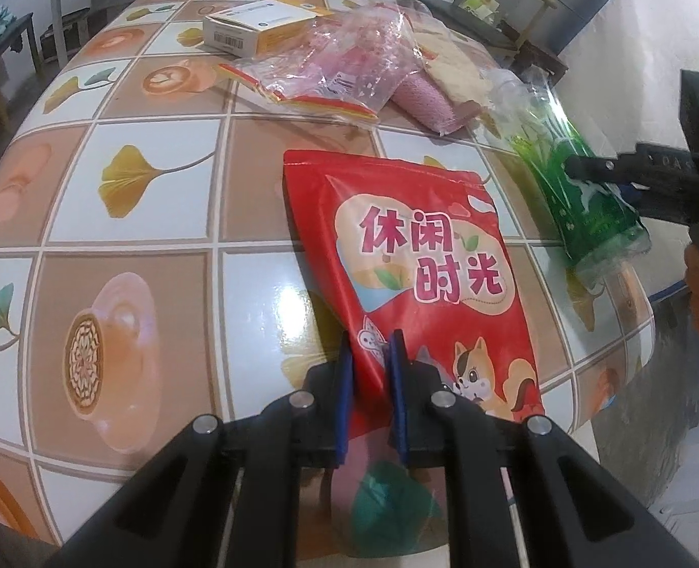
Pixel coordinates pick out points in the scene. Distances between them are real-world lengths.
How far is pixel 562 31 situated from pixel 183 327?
2.26 m

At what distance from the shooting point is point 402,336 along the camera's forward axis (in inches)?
4.47

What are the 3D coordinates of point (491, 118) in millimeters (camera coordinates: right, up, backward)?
(145, 170, -266)

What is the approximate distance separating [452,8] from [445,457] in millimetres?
1412

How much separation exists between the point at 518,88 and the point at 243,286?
0.909ft

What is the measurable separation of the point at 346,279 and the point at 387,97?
5.41 inches

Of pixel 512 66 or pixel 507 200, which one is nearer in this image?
pixel 507 200

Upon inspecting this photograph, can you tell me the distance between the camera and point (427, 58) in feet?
0.66

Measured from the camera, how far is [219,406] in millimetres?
105

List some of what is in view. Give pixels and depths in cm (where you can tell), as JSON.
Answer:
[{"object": "clear pink plastic bag", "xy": [342, 66]}, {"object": "pink cloth", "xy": [429, 102], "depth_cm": 19.7}, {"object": "white-orange box", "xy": [261, 26], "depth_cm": 17.6}, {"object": "bottle", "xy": [582, 194], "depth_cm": 16.7}, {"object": "tiled table", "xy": [133, 204], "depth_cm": 12.5}, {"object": "red snack bag", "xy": [424, 275], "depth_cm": 14.3}]

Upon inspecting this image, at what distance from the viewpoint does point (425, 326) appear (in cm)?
13.4

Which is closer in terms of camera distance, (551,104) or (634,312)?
(551,104)

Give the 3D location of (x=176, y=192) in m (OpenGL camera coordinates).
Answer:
(-0.088, 0.044, -0.135)

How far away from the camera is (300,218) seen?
0.14 m

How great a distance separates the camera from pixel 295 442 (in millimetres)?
69

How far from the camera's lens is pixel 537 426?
0.204 feet

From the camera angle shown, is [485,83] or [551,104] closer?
[551,104]

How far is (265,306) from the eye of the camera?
0.13m
